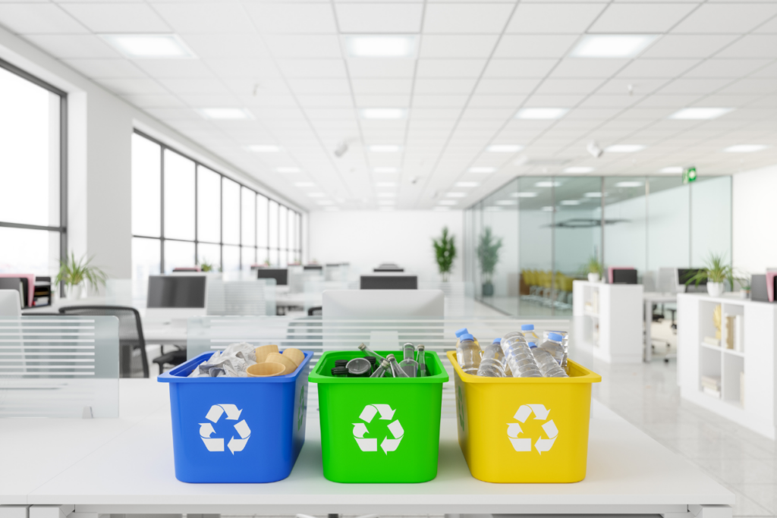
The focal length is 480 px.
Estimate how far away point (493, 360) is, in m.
1.047
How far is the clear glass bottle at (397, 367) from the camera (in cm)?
103.0
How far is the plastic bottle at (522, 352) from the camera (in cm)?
103.7
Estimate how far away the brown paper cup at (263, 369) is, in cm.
100.2
